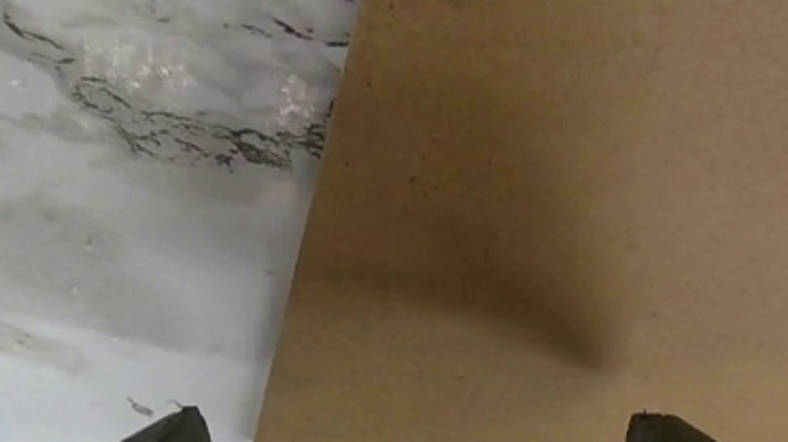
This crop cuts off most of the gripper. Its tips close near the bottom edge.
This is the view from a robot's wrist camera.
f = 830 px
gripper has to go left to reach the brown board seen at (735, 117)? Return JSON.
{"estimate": false}

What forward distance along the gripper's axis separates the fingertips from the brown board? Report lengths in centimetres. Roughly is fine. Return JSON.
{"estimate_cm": 3}

